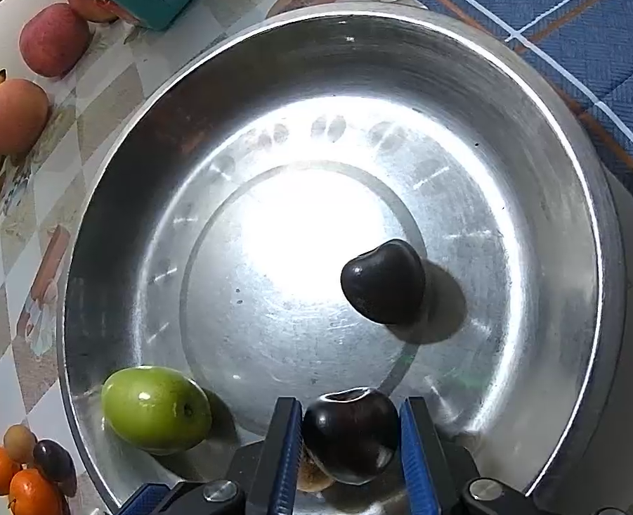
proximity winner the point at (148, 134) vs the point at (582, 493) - the point at (582, 493)
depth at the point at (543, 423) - 10 cm
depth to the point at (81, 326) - 19 cm
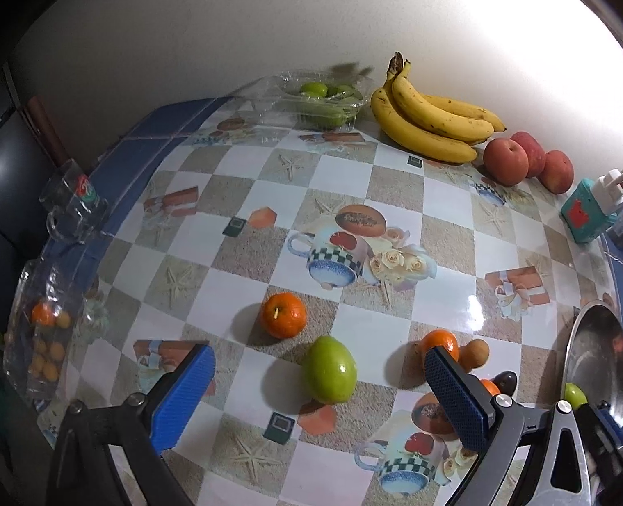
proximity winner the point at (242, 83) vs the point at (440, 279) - the point at (440, 279)
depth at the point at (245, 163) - 32 cm
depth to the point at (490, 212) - 26 cm
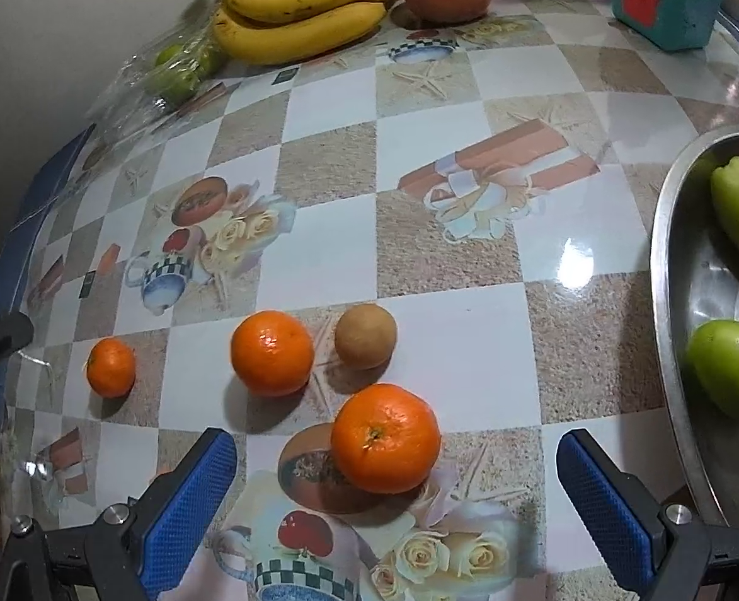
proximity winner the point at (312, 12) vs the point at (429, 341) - the point at (429, 341)
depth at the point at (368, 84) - 24 cm
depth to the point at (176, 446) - 18 cm
